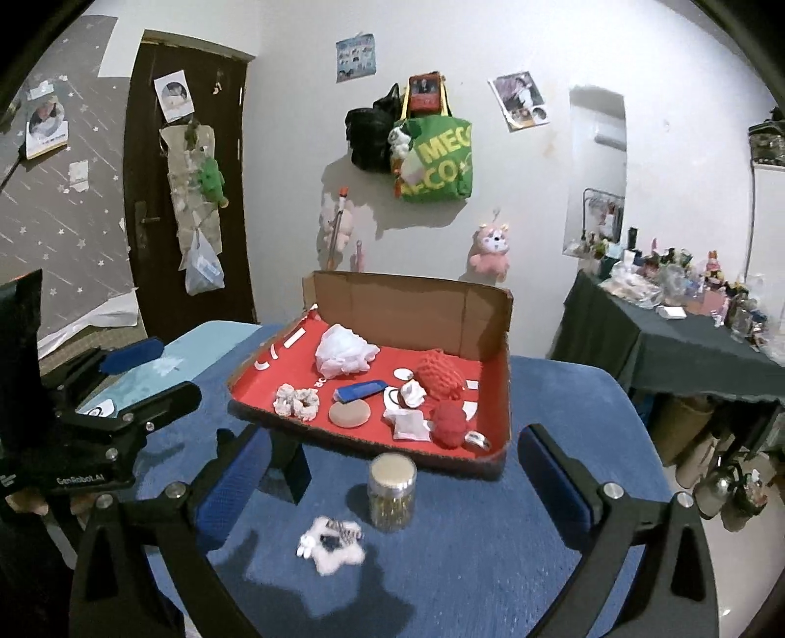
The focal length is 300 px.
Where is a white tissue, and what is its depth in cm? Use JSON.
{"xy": [342, 353], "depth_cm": 44.0}
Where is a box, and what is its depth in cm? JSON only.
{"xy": [407, 315], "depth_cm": 52.4}
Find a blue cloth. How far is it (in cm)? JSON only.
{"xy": [481, 561], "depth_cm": 21.3}
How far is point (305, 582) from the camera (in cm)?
19.2
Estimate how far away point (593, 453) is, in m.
0.315
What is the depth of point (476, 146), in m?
1.084
